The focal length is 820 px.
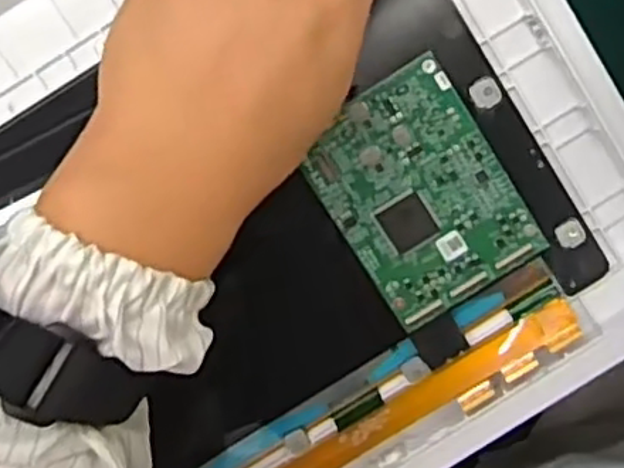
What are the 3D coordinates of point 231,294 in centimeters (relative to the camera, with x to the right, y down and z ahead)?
(-4.7, 3.6, 50.7)

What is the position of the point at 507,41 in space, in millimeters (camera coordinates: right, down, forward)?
(80, -79, 327)

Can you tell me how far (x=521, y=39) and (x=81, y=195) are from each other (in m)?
0.18

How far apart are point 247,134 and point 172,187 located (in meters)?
0.03

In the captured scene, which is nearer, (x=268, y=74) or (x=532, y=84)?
(x=268, y=74)

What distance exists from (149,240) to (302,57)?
0.07 metres

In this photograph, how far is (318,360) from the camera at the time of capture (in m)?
0.52

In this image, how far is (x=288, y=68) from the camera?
252mm

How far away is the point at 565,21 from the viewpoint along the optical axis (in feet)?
1.01

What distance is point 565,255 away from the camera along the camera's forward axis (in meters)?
0.34

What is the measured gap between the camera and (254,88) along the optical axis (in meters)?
0.25

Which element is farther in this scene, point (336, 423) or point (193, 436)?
point (193, 436)

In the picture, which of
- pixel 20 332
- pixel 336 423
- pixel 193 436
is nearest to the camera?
pixel 20 332

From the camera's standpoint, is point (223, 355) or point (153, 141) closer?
point (153, 141)

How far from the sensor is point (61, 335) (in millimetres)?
242

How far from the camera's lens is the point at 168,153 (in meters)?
0.24

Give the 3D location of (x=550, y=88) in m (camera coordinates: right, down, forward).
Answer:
(0.099, -0.060, 0.327)

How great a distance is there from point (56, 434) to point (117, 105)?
3.79 inches

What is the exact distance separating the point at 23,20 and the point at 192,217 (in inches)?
5.67

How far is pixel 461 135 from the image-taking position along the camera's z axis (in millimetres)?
325

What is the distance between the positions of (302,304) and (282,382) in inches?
1.93

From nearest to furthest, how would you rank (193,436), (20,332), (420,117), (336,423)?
(20,332), (420,117), (336,423), (193,436)

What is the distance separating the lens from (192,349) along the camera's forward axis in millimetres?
254
